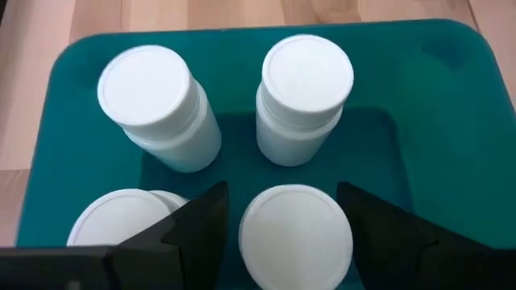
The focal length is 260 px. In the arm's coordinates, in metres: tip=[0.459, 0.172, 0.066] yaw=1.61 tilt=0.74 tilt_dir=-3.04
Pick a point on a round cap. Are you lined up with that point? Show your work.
Round cap: pixel (294, 234)
Where the gripper would land, going straight down: (284, 192)
Error right in the picture ≈ 0.002 m
Error up in the picture ≈ -0.018 m
Picture right, in the arm's axes = (cos(yaw), sin(yaw)) = (cos(1.61), sin(1.61)) = (-0.039, 0.999)
Picture up, in the arm's axes = (-sin(yaw), cos(yaw)) = (-0.999, -0.039)
Move = error right * picture right + error up * picture up = 0.002 * (-0.039, 0.999) + (-0.018) * (-0.999, -0.039) = (0.018, 0.003) m
New position = tip + move = (0.459, 0.172) + (0.018, 0.003) = (0.477, 0.175) m
Length of the move = sqrt(0.018^2 + 0.003^2) = 0.018 m
Lined up (within 0.02 m)? 0.018 < 0.02, so yes
